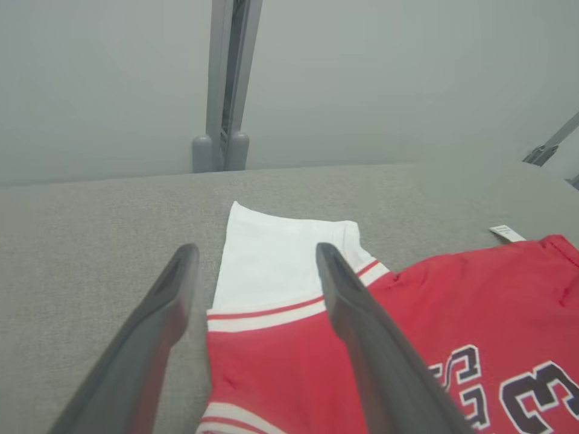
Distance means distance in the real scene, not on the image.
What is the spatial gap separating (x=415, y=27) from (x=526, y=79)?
391mm

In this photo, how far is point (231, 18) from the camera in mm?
438

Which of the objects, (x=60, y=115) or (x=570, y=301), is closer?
(x=570, y=301)

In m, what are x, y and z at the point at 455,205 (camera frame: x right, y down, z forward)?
(0.212, -0.014, 0.398)

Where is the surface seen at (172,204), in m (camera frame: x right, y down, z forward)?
(-0.114, -0.012, 0.280)

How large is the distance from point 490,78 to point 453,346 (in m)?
0.70

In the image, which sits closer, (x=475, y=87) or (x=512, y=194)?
(x=512, y=194)

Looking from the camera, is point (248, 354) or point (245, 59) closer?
point (248, 354)

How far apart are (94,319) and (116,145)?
0.42m

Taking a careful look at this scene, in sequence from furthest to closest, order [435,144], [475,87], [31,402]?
[435,144] > [475,87] > [31,402]

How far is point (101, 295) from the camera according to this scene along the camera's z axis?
199 mm

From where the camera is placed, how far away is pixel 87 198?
0.26m

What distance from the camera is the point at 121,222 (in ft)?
0.82

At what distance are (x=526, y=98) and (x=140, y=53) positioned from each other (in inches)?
35.79

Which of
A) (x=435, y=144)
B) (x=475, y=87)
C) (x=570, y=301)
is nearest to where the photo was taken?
(x=570, y=301)

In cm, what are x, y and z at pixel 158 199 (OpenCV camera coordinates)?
(-12.8, -1.8, 28.2)

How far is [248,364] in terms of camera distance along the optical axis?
18.9cm

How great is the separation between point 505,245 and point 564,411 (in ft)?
0.56

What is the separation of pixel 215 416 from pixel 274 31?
1.701ft

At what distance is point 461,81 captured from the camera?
68.6 cm

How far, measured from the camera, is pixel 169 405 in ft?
0.54

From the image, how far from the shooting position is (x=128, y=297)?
20.2cm

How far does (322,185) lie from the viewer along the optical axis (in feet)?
1.20
